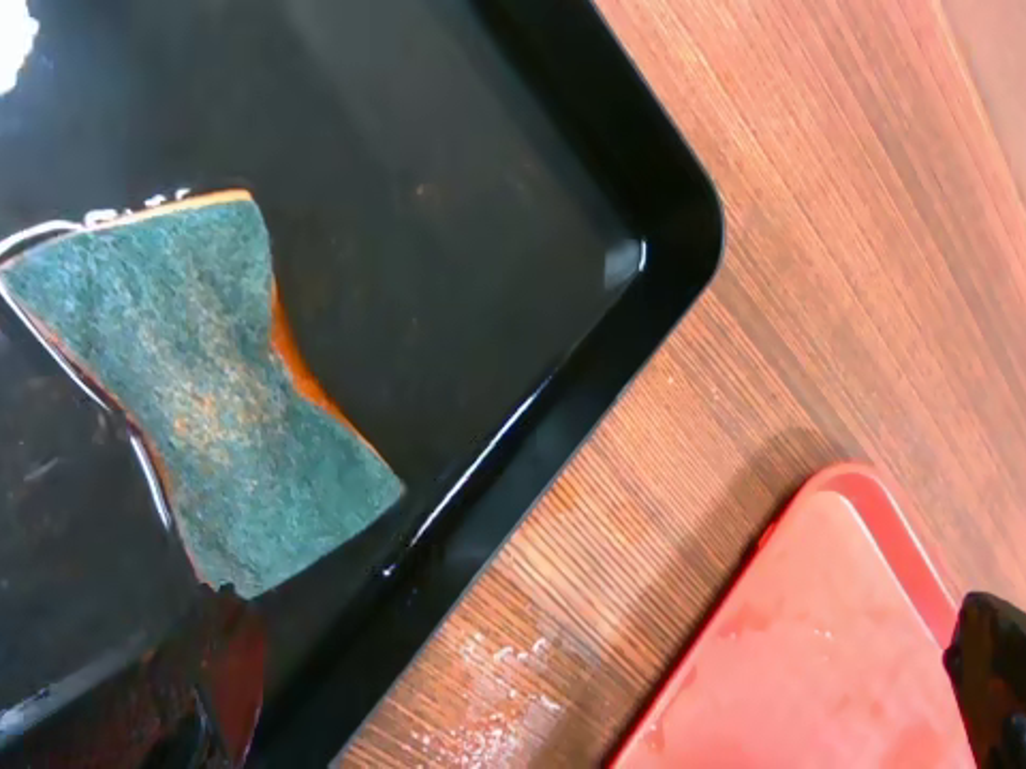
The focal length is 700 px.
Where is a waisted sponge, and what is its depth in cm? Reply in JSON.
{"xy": [210, 372], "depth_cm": 15.7}
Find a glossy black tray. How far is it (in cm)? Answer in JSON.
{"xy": [565, 195], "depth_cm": 24.0}
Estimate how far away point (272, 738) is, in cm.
18.1
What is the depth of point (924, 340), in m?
0.372
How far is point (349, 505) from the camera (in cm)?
17.4
